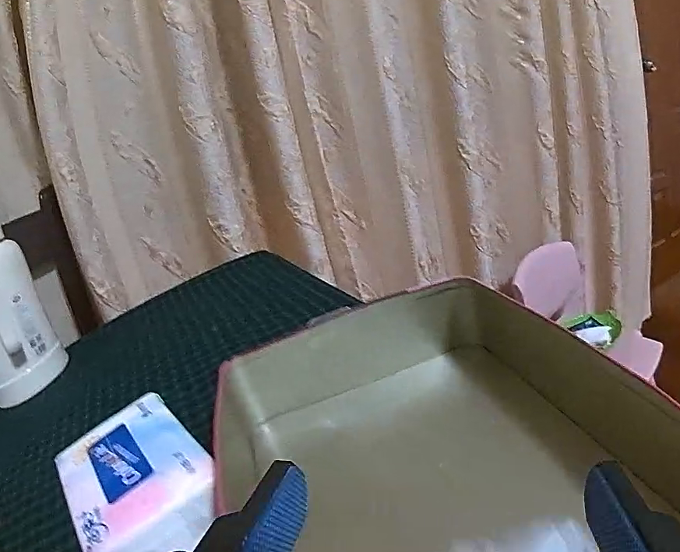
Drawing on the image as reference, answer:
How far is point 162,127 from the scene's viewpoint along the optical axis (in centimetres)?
78.0

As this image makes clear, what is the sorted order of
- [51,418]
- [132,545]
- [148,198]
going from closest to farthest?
1. [132,545]
2. [51,418]
3. [148,198]

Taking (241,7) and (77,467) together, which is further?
(241,7)

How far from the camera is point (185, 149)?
2.552ft

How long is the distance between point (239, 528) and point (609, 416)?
19.3 cm

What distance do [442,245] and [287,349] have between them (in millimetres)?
762

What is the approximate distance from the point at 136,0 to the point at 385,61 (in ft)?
1.55

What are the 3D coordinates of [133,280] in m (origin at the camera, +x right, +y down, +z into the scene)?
(-0.370, -0.002, 0.805)

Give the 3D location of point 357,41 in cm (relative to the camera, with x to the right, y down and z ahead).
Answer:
(1.1, -42.4, 80.2)

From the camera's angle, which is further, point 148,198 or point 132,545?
point 148,198

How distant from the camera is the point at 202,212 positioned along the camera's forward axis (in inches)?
31.92

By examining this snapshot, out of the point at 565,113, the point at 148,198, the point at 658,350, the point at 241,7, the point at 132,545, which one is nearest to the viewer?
the point at 132,545

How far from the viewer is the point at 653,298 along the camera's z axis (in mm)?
1663

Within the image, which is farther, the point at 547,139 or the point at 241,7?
the point at 547,139

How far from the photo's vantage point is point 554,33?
99.9 centimetres

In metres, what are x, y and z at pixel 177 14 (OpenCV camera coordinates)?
(-0.281, -0.422, 0.668)

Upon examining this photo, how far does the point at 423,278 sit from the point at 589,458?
777mm

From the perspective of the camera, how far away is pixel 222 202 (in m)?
0.79

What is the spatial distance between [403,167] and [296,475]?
818 mm

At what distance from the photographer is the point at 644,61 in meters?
1.36

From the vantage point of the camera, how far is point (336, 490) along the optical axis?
248 millimetres

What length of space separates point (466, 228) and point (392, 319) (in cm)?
76.7

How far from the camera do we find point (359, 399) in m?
0.33
